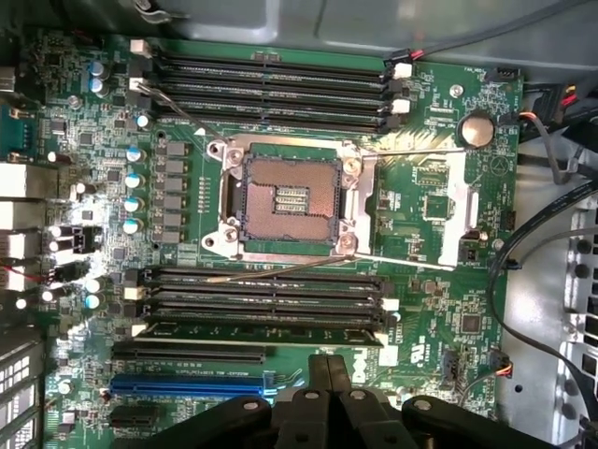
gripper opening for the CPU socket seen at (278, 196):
3.4 in
